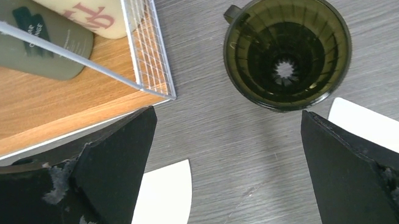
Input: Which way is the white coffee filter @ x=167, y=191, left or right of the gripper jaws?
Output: left
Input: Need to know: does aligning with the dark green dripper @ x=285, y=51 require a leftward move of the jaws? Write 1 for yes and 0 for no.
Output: 0
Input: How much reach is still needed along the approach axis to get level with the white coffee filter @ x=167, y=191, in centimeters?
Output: 1.7
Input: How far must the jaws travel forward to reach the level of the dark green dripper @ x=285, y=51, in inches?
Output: 5.0
